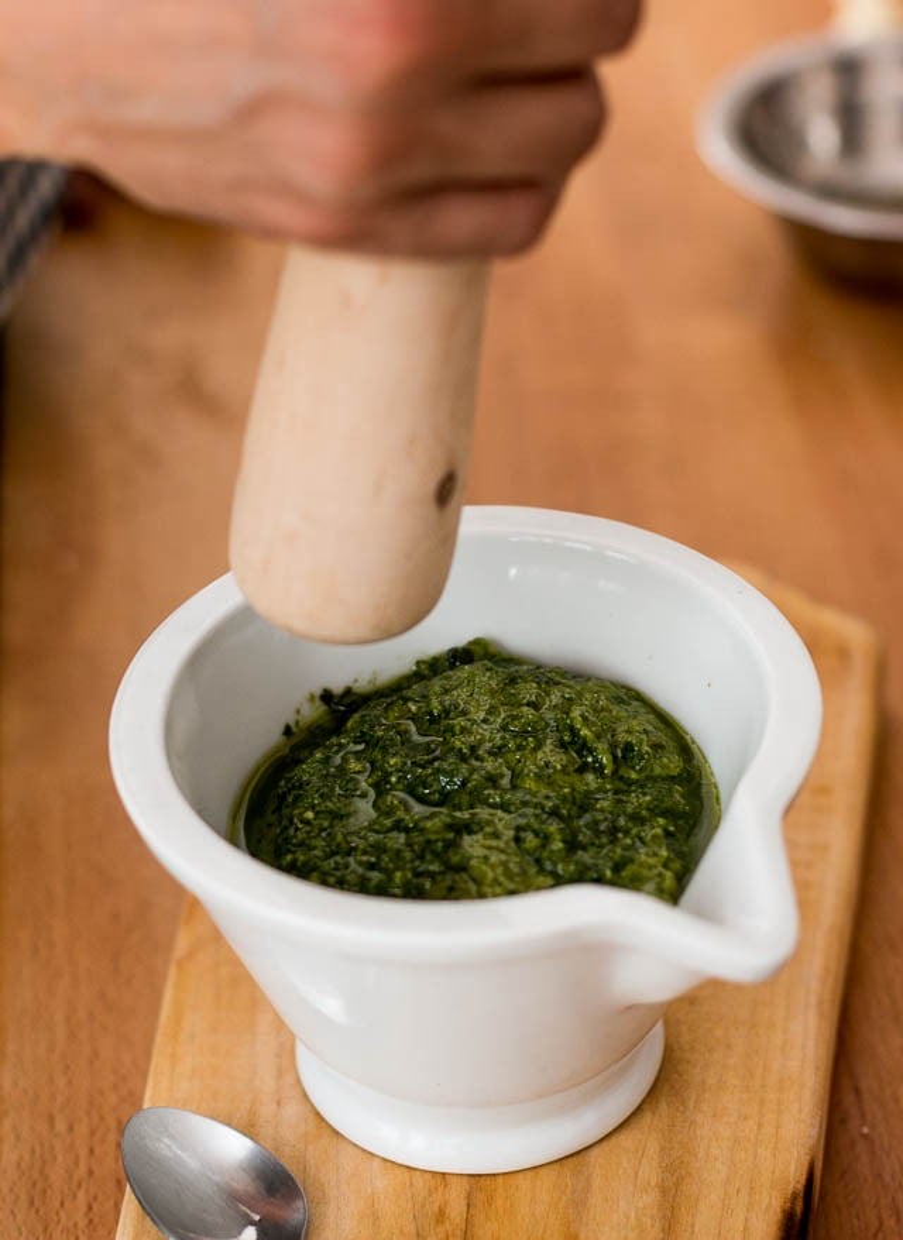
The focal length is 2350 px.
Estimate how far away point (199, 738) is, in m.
0.518
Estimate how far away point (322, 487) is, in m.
0.453
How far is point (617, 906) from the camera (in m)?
0.449
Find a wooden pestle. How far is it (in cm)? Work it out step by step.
Location: (357, 445)
Opposite edges: (320, 639), (391, 261)
Size in the image = sqrt((391 - 320)^2 + (639 - 261)^2) = 385 px
Actual size ≈ 7.4 cm
Distance from the camera = focal length * actual size / size in the image = 2350 * 7.4 / 385 = 45.2 cm
